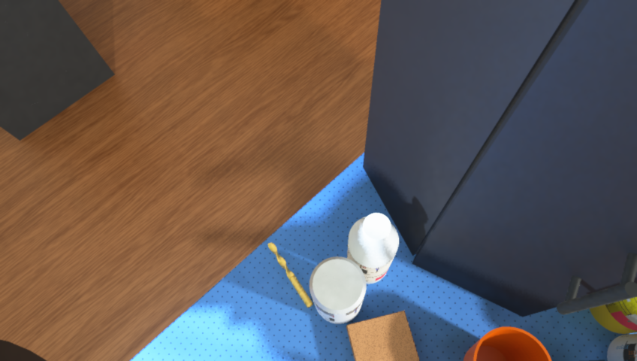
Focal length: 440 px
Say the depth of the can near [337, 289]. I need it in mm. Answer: About 505 millimetres from the camera.
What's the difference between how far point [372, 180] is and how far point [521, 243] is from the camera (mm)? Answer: Around 267 millimetres, I think.
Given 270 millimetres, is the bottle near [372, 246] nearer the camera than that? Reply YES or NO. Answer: NO
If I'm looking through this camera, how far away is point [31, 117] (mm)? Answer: Close to 1440 millimetres.
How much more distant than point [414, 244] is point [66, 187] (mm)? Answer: 792 millimetres farther.
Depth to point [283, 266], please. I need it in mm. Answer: Close to 635 millimetres.
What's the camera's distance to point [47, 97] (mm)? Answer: It's 1432 millimetres away.
